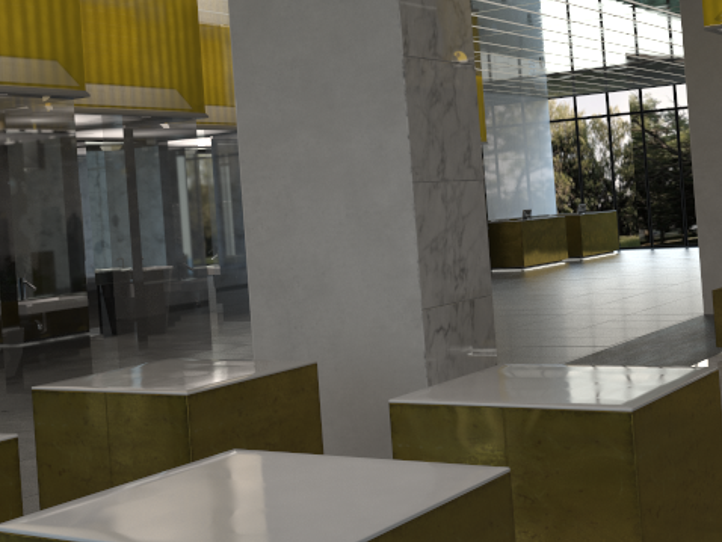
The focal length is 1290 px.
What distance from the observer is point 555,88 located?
152 feet

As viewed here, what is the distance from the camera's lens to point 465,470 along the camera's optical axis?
5.14 metres

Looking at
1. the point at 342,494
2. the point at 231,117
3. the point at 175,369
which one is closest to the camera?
the point at 342,494

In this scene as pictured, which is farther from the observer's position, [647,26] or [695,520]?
[647,26]

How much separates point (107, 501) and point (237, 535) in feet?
2.52

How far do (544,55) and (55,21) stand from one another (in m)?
21.3

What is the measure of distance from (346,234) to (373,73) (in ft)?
4.35

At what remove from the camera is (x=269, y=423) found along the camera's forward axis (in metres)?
8.49

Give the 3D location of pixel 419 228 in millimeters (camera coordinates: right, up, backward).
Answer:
(429, 338, -10384)

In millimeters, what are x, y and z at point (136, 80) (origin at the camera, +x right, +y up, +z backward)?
(-3463, 2947, -19621)

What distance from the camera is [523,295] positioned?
29994 millimetres

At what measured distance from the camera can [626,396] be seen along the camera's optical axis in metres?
6.84

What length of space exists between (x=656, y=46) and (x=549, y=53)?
2.76 m

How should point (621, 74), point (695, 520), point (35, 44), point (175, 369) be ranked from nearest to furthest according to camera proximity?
point (695, 520), point (175, 369), point (35, 44), point (621, 74)

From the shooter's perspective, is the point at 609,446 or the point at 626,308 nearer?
the point at 609,446

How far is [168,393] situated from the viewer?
7775 mm

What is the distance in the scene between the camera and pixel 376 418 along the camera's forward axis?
10.6 metres

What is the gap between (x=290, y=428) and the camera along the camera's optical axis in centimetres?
871

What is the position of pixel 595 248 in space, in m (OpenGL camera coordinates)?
(7.77, 0.82, -45.90)

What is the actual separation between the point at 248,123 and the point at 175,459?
4023mm

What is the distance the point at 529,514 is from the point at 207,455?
2.09 meters

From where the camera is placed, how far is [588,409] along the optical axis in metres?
6.55
